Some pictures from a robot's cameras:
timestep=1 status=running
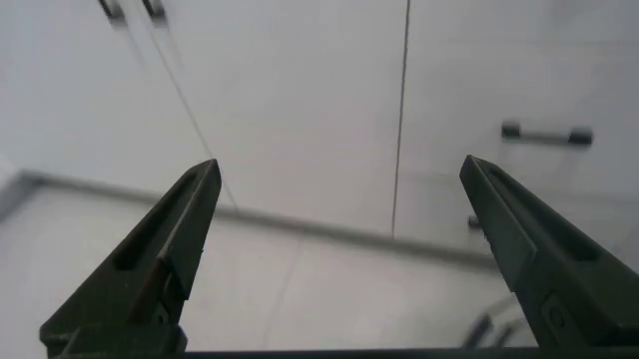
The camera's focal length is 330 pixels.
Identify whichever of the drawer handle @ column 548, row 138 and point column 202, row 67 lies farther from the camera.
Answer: point column 202, row 67
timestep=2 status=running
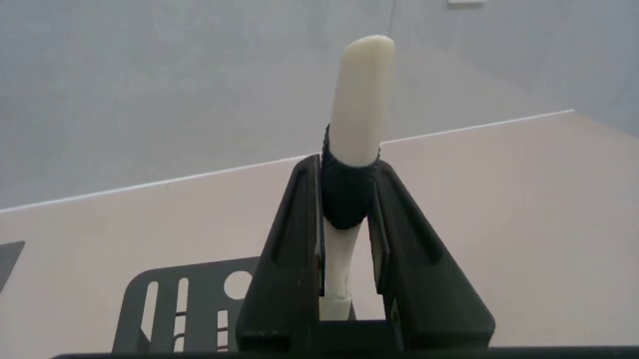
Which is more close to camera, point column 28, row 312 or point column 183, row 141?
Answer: point column 28, row 312
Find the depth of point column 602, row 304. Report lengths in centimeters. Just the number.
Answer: 39.5
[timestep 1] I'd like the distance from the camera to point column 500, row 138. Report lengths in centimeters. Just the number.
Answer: 46.8
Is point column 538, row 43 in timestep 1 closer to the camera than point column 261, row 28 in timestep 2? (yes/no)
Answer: yes
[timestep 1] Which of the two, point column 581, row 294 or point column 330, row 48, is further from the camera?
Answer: point column 330, row 48
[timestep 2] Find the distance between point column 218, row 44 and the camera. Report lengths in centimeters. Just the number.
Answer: 45.1
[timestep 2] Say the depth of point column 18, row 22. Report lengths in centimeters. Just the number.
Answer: 36.2
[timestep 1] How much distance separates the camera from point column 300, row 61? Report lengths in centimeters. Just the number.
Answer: 46.0
